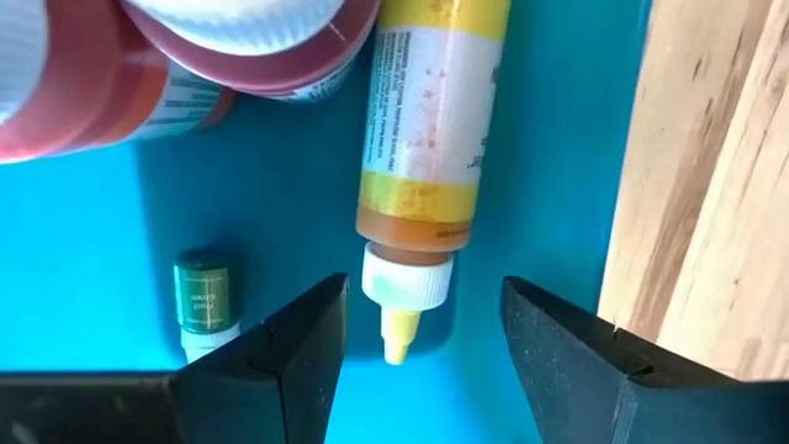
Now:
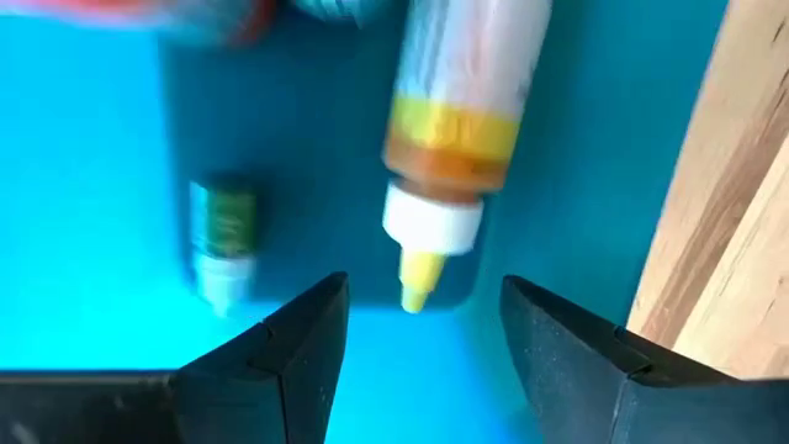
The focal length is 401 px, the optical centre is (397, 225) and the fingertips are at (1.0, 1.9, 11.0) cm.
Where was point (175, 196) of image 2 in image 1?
[155, 275]
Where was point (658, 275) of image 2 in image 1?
[628, 292]
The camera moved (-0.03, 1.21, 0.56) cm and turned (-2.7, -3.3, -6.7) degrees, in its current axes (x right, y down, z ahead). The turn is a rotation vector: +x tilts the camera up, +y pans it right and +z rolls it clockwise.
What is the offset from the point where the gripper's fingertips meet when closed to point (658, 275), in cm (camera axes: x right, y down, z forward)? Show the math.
In image 1: (628, 292)
Lens distortion: small
Without the rotation = (628, 292) rotated by (2.7, 3.3, 6.7) degrees = (649, 303)
Parallax in y = 303 - 275 = 28 px
Pixels from centre = 303 - 225 = 78 px
Depth = (focal length * move down - pixels from centre * move ahead) / parallax = (401 * 1.21 - 78 * 0.56) / 28 = (485.21 - 43.68) / 28 = 441.53 / 28 = 15.8 cm
Right of the camera: about 10.5 cm
Down from the camera: about 2.0 cm
From the fingertips = (right, down, depth) - fingertips = (10.5, 2.0, 15.8) - (1.0, 1.9, 11.0) = (9.5, 0.1, 4.8) cm
Between the fingers? no
